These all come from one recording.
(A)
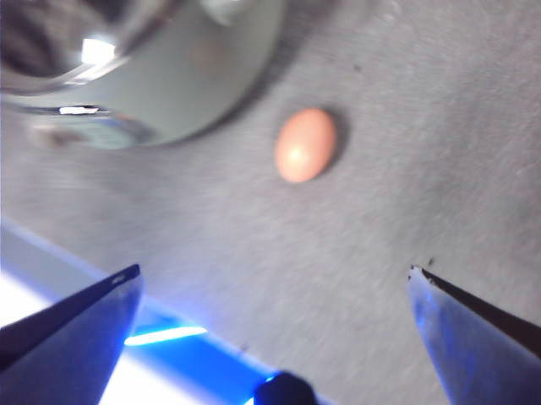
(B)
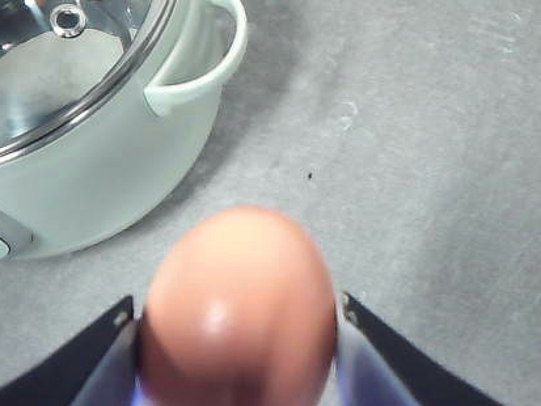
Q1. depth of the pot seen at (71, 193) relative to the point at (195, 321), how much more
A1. 19.3 cm.

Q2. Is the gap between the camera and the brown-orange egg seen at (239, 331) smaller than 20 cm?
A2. Yes.

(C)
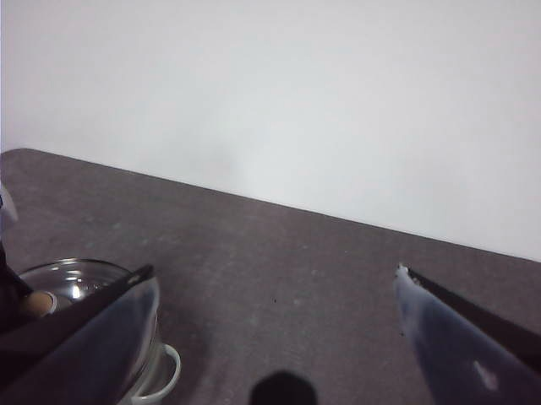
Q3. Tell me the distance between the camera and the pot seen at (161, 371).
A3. 45.3 cm.

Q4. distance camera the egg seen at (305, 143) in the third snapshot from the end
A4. 28.9 cm.

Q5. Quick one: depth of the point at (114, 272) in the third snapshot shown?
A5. 52.3 cm.

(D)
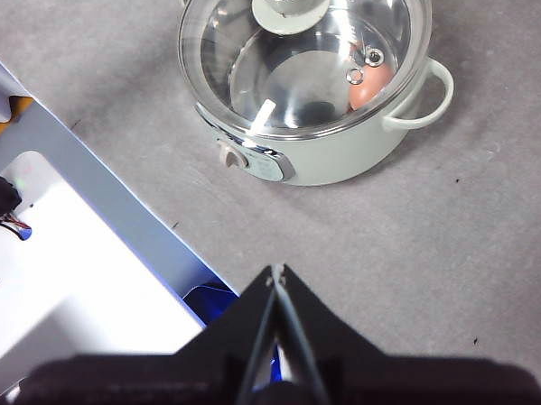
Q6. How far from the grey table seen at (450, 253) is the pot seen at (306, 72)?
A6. 27.4 cm.

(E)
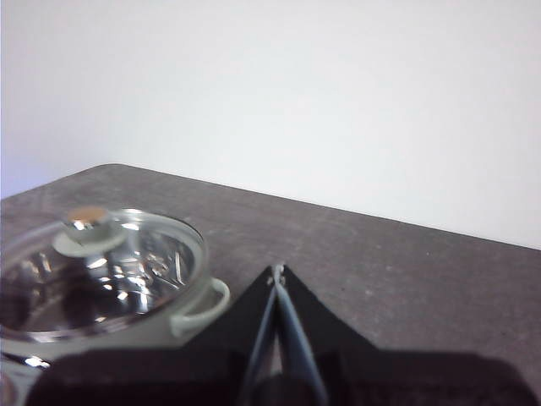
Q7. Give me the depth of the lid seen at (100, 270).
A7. 51.7 cm.

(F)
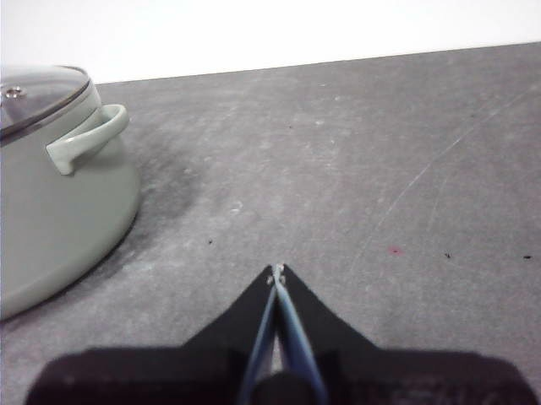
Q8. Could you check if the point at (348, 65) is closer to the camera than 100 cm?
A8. Yes.

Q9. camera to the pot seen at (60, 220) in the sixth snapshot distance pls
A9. 28.2 cm.

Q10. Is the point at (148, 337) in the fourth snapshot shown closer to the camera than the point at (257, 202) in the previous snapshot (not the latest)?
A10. Yes.

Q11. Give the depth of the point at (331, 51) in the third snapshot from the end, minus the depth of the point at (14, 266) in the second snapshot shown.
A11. 11.9 cm.

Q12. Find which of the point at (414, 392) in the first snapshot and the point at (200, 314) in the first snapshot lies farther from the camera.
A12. The point at (200, 314) in the first snapshot.

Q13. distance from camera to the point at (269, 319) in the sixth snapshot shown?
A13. 10.0 cm.

